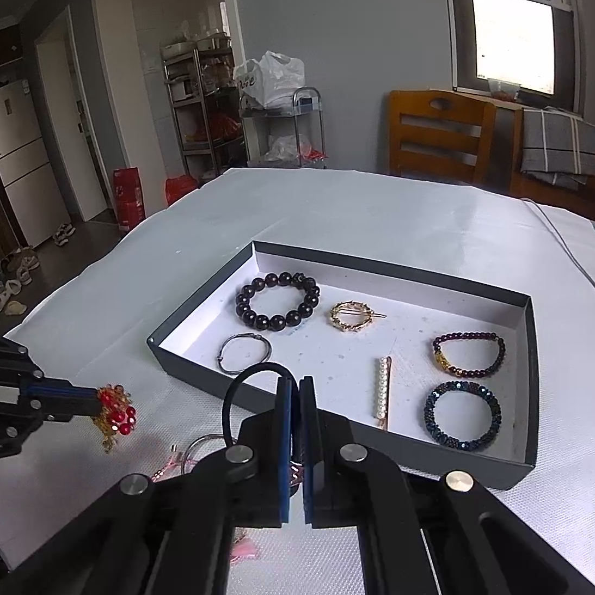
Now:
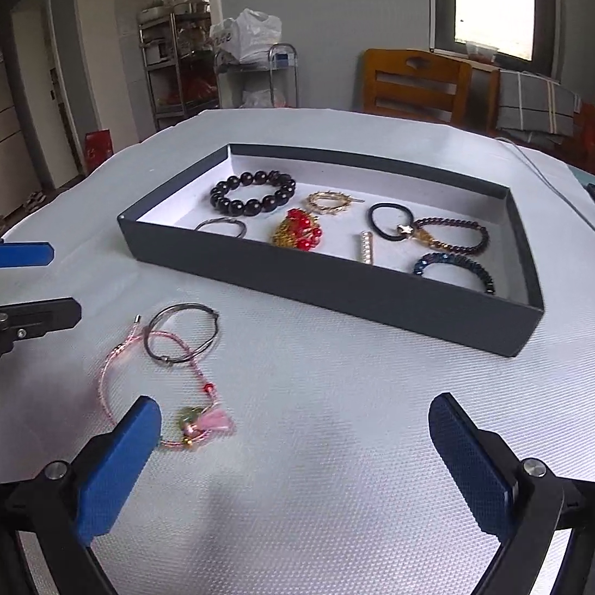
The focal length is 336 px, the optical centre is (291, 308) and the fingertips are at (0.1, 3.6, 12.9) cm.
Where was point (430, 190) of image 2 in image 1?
[451, 298]
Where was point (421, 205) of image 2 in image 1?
[442, 313]
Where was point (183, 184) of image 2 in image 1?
[210, 293]
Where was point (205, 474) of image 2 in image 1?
[236, 589]
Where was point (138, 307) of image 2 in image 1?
[173, 430]
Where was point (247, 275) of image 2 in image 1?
[272, 413]
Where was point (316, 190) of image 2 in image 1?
[338, 298]
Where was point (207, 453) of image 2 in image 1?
[237, 573]
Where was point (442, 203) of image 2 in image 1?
[463, 310]
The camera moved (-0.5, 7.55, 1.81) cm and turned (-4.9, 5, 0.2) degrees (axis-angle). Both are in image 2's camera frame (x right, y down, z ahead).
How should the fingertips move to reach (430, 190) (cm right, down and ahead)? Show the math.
In image 1: (451, 298)
Lens distortion: too large to triangulate
Depth by eye ≈ 27.9 cm
Right of the camera ≈ 12.9 cm
Down from the camera ≈ -11.0 cm
From the fingertips = (right, down, depth) - fingertips = (12.9, -11.0, 27.9) - (0.1, 3.6, 12.9) = (12.8, -14.6, 15.0) cm
Between the fingers? no
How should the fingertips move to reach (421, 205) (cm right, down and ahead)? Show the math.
In image 1: (442, 313)
Lens distortion: too large to triangulate
Depth by eye ≈ 28.9 cm
Right of the camera ≈ 12.2 cm
Down from the camera ≈ -9.7 cm
From the fingertips = (right, down, depth) - fingertips = (12.2, -9.7, 28.9) - (0.1, 3.6, 12.9) = (12.1, -13.3, 16.0) cm
Between the fingers? no
